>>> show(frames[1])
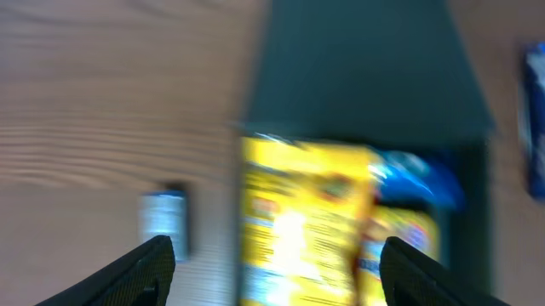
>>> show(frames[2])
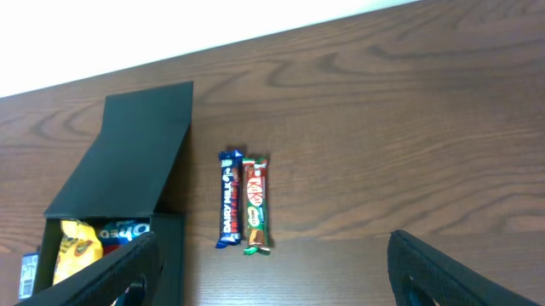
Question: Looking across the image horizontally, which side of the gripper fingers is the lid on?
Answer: left

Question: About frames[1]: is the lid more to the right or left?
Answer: right

